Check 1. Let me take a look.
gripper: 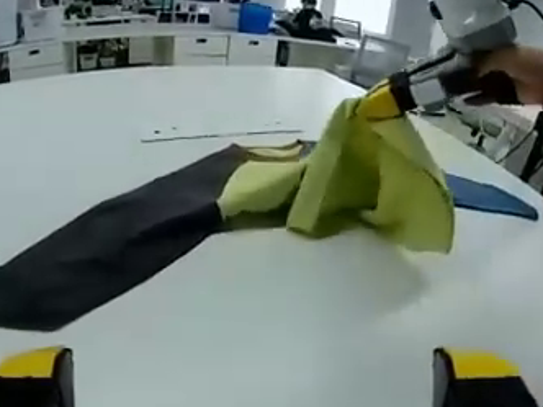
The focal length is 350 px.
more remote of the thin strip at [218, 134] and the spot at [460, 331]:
the thin strip at [218, 134]
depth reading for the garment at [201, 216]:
34.8 centimetres
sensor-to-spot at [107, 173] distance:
40.9 centimetres
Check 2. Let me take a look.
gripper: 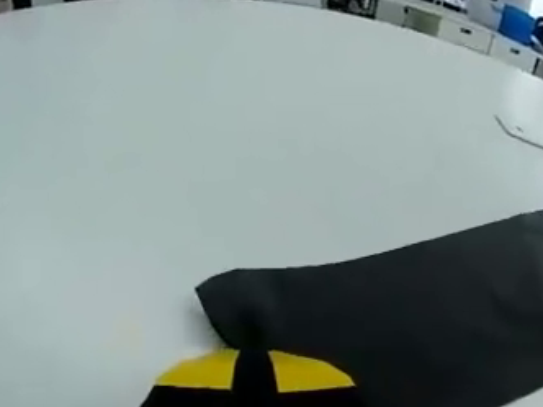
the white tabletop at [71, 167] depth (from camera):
24.0 centimetres
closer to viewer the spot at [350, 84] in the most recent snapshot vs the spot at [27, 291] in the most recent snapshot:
the spot at [27, 291] in the most recent snapshot
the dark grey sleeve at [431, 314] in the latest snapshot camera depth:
15.9 centimetres
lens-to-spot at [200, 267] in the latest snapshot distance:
18.1 centimetres
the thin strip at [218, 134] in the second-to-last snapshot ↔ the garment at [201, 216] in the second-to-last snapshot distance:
24.5 centimetres
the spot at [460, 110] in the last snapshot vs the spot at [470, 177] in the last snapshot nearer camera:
the spot at [470, 177] in the last snapshot
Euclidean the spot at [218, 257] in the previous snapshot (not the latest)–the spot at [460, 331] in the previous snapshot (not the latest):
23.7 centimetres
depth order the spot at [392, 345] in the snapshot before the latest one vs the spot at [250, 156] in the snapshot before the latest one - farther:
the spot at [250, 156] in the snapshot before the latest one
